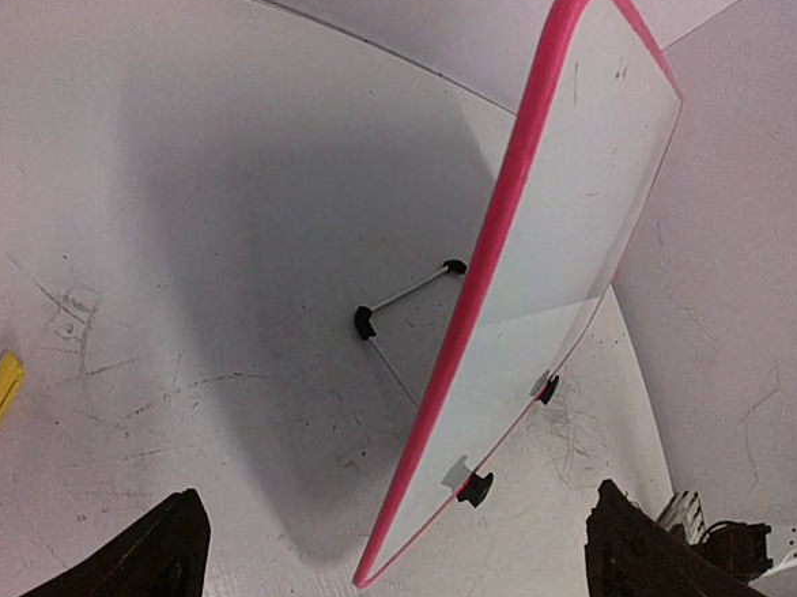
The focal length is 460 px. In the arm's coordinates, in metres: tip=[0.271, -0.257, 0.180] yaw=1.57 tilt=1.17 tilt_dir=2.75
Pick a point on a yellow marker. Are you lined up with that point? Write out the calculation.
Yellow marker: at (4, 382)
Going straight down, the gripper lands at: (176, 521)
Gap right in the picture ~ -0.107 m
Gap up in the picture ~ 0.045 m
Picture right, in the arm's axes = (cos(yaw), sin(yaw)) = (cos(1.57), sin(1.57)) = (0.001, 1.000)
Picture up, in the arm's axes = (-sin(yaw), cos(yaw)) = (-1.000, 0.001)
Move = gap right * picture right + gap up * picture up = -0.107 * (0.001, 1.000) + 0.045 * (-1.000, 0.001) = (-0.045, -0.107) m
Target = tip + move = (0.271, -0.257) + (-0.045, -0.107) = (0.226, -0.364) m
Length of the move = sqrt((-0.045)**2 + (-0.107)**2) = 0.116 m
Lined up (within 0.02 m)? 0.116 >= 0.02, so no
